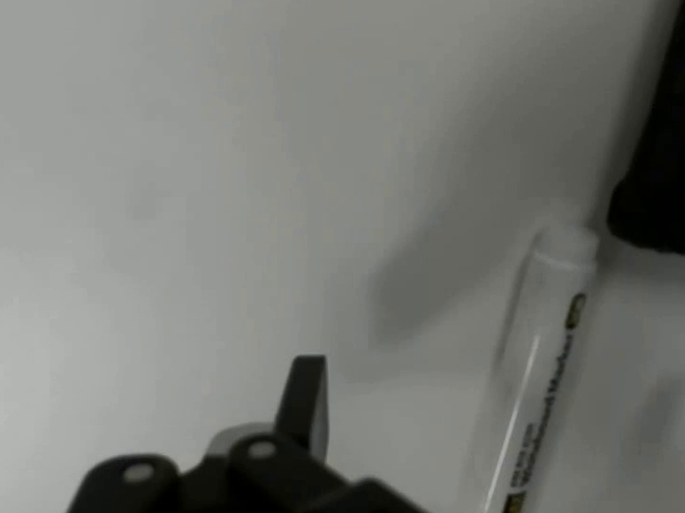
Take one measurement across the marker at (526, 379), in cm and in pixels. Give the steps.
Real span ≈ 1.8 cm
Edge pixels: (491, 370), (560, 389)
Span in the image = √((560 - 491)² + (389 - 370)²) = 72 px
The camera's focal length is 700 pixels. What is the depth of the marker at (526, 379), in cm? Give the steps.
Depth = focal length · real span / span in the image = 700 · 1.8 / 72 = 17.5 cm
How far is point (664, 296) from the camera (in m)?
0.171
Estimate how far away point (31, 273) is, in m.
0.173
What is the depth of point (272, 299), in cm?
17.4
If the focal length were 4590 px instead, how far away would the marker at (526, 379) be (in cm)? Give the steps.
Depth = focal length · real span / span in the image = 4590 · 1.8 / 72 = 114.8 cm
